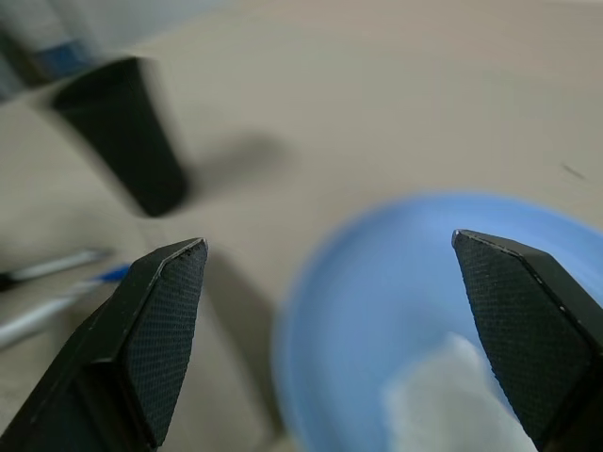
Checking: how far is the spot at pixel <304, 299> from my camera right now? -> Seen from the camera, the spot at pixel <304, 299> lies at a depth of 8.3 inches.
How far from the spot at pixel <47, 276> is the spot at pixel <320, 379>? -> The distance separating the spot at pixel <320, 379> and the spot at pixel <47, 276> is roughly 9.8 inches.
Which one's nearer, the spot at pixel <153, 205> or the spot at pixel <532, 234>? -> The spot at pixel <153, 205> and the spot at pixel <532, 234> differ in depth, and the closer of them is the spot at pixel <532, 234>.
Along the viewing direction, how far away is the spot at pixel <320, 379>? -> The z-distance from the camera to the spot at pixel <320, 379> is 7.3 inches.
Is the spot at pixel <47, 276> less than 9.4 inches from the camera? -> No.
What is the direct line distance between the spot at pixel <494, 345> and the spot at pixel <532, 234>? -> The estimated distance from the spot at pixel <532, 234> to the spot at pixel <494, 345> is 6.6 inches.
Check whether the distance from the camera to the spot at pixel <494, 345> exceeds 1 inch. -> Yes.
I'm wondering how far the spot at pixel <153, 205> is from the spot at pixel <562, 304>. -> A string stretched from the spot at pixel <562, 304> to the spot at pixel <153, 205> would measure 12.2 inches.
